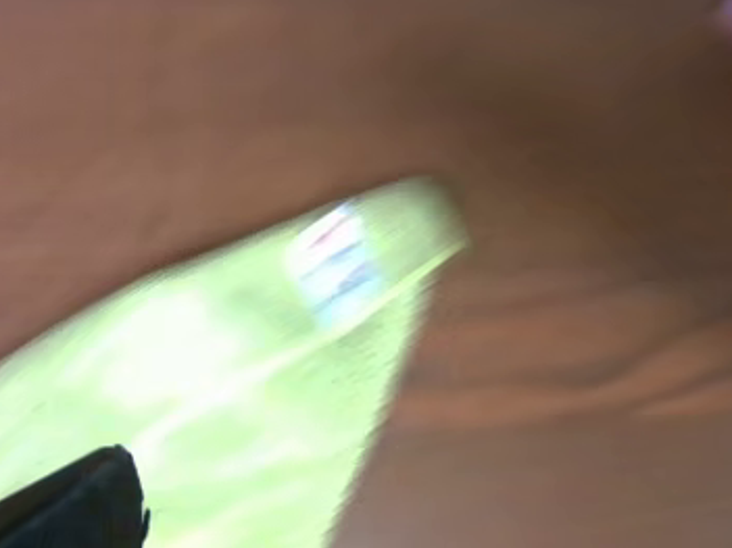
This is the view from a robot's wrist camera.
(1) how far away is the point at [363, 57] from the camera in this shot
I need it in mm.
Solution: The depth is 292 mm.
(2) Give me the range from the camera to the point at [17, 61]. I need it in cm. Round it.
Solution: Around 29 cm.
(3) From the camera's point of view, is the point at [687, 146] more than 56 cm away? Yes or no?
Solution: No.
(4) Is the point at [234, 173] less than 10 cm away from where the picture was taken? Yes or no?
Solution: No.
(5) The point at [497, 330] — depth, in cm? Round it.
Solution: The camera is 28 cm from the point at [497, 330].
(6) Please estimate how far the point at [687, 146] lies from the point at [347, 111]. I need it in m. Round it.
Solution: ~0.15 m
